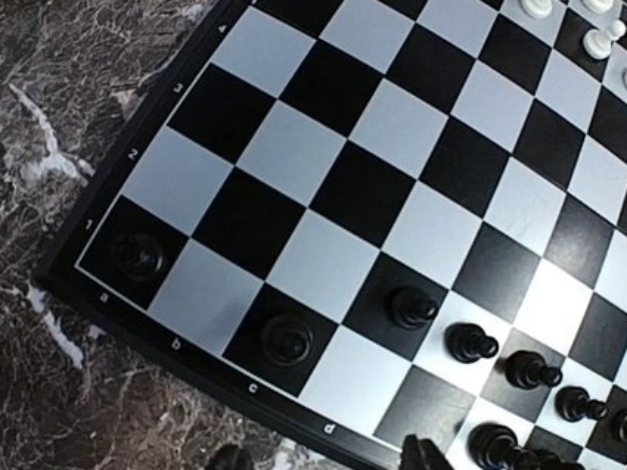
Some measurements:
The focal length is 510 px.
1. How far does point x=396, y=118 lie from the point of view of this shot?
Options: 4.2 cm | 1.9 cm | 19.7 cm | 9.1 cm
19.7 cm
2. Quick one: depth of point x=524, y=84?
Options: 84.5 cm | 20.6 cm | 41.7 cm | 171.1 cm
20.6 cm
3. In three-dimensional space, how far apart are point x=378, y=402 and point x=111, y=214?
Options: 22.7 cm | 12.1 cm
12.1 cm
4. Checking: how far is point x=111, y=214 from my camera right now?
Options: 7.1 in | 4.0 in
7.1 in
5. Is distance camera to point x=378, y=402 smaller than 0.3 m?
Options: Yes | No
Yes
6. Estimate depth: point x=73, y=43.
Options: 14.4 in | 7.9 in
7.9 in
